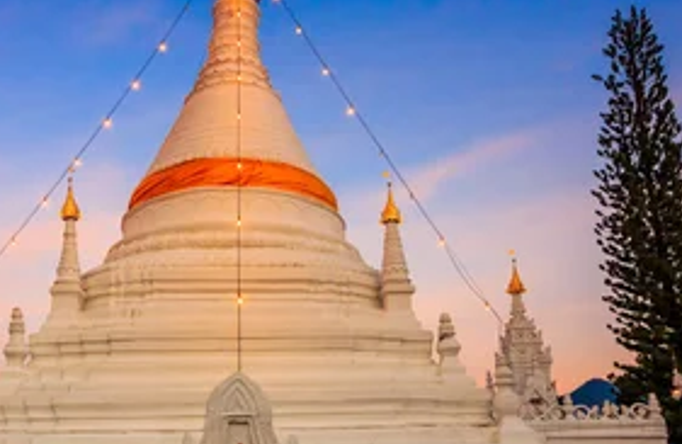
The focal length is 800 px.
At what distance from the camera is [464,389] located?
1328 centimetres

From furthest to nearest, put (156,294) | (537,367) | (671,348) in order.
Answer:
(671,348)
(537,367)
(156,294)

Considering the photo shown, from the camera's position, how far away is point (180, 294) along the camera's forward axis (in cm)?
1431

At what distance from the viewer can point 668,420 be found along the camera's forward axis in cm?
2442

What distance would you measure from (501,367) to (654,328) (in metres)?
14.3

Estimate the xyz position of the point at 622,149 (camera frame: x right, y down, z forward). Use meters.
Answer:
(9.32, -2.48, 28.16)

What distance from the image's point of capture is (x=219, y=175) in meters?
16.3

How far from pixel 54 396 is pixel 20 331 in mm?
2167

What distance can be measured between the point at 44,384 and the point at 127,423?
5.15 ft

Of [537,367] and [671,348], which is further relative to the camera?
[671,348]

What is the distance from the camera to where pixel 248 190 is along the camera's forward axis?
16296 millimetres

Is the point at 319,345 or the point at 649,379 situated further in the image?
the point at 649,379

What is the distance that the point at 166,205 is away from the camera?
643 inches

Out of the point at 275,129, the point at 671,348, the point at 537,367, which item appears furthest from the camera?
the point at 671,348

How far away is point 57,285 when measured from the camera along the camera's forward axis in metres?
14.6

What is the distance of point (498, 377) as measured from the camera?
13.3 meters

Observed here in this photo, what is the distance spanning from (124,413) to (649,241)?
65.4ft

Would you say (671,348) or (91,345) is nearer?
(91,345)

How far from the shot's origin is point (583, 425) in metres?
16.9

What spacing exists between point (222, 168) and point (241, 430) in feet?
26.4

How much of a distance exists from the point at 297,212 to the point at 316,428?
5481 millimetres

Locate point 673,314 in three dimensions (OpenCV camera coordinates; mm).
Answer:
(10059, 2799, 26047)

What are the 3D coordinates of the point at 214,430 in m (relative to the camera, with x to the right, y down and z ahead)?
(-1.48, 2.40, 9.22)
